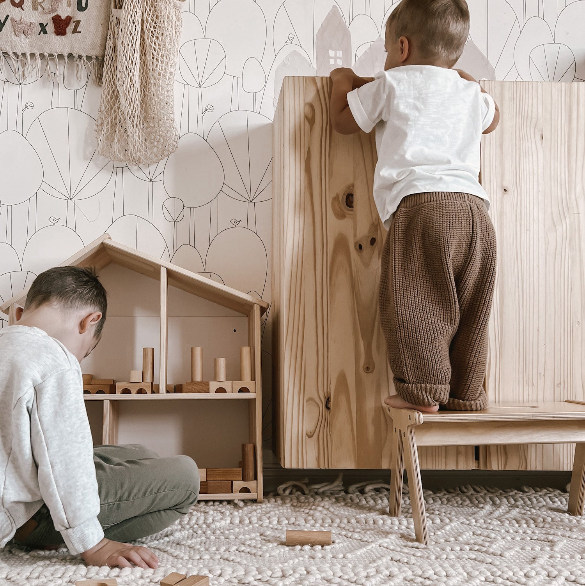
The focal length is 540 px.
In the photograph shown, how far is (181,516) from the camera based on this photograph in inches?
39.8

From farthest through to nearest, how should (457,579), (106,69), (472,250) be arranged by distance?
(106,69) > (472,250) > (457,579)

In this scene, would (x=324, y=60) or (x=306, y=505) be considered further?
(x=324, y=60)

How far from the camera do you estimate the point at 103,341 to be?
1.47 meters

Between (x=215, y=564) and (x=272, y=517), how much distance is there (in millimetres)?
299

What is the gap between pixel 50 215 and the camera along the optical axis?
1519mm

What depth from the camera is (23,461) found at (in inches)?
30.8

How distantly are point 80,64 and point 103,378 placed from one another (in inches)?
35.7

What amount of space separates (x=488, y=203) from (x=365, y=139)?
0.32 metres

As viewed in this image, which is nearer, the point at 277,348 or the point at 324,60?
the point at 277,348

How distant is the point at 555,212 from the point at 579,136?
0.64 feet

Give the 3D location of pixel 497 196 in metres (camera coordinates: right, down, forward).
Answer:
(0.49, -0.23, 1.28)

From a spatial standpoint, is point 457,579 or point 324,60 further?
point 324,60

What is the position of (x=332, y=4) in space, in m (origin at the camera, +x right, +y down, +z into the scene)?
(0.12, -0.89, 1.64)

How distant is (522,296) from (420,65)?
58 cm

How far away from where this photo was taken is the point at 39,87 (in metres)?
1.56

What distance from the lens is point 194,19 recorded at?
1610 millimetres

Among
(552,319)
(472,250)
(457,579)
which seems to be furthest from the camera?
(552,319)

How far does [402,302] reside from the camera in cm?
104

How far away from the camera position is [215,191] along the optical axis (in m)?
1.56

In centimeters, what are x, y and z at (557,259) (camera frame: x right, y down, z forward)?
(63, -8, 128)

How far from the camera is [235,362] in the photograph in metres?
1.50

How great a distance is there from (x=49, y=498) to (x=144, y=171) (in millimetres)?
1019
